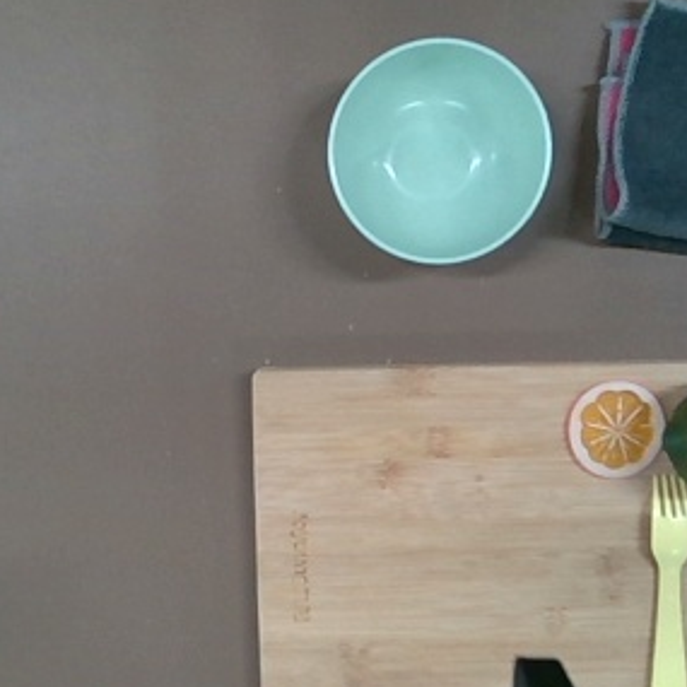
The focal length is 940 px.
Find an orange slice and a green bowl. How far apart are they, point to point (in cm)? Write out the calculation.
Orange slice: at (615, 420), depth ≈ 54.6 cm
Green bowl: at (437, 136), depth ≈ 53.8 cm
Gap across the image ≈ 19.6 cm
Depth gap = 54.6 − 53.8 = 0.8 cm
Distance = √(gap across the image² + depth gap²) = √(19.6² + 0.8²) = 19.6 cm
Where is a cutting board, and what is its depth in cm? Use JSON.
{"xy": [437, 538], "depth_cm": 56.1}
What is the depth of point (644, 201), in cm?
51.5
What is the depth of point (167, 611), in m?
0.59
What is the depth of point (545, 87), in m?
0.55
